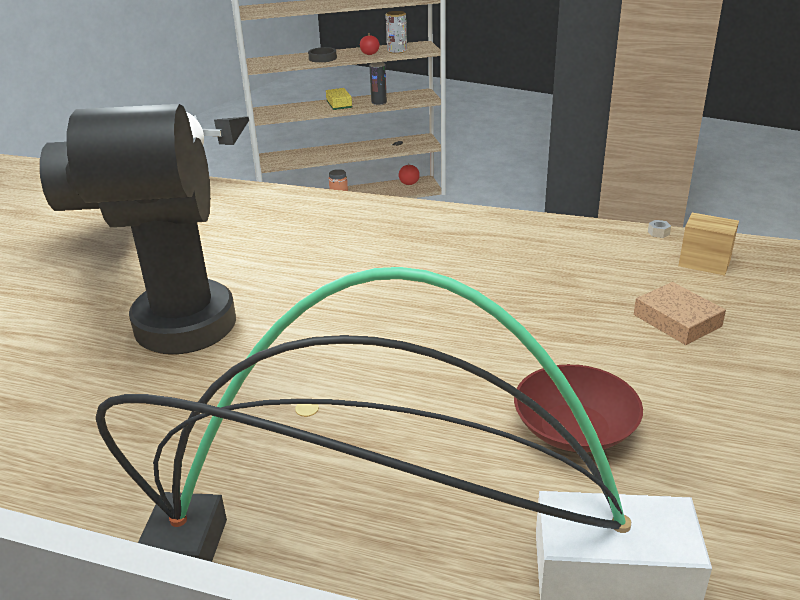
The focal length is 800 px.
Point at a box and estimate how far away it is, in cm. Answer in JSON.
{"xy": [679, 312], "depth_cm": 89.0}
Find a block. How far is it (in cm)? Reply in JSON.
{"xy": [708, 243], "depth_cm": 98.9}
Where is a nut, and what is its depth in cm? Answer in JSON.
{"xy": [659, 228], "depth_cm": 108.3}
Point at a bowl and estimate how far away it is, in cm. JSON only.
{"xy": [597, 398], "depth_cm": 79.1}
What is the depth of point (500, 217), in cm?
115.6
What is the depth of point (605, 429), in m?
0.762
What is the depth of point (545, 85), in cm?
377.3
